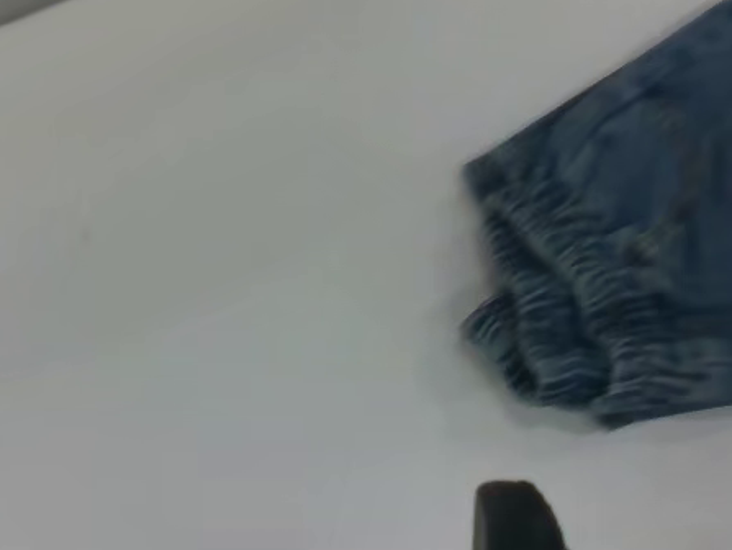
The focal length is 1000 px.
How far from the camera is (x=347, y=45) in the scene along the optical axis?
0.526 meters

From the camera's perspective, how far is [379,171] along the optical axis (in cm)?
49.0

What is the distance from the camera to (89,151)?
0.538m

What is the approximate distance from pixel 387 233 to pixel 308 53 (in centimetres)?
11.7

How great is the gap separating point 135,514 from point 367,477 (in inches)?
4.33

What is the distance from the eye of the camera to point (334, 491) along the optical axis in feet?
1.418

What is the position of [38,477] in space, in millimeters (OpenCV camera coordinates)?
(-157, 97, 471)

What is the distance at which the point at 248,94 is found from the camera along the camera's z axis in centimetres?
52.8

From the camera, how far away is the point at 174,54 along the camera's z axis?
21.67 inches

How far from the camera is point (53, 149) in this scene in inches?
21.43

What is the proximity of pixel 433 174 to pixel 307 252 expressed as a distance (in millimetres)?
71

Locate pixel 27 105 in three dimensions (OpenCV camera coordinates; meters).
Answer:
(-0.189, -0.095, 0.561)

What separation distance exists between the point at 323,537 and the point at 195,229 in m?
0.171

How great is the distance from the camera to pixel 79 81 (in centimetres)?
55.8
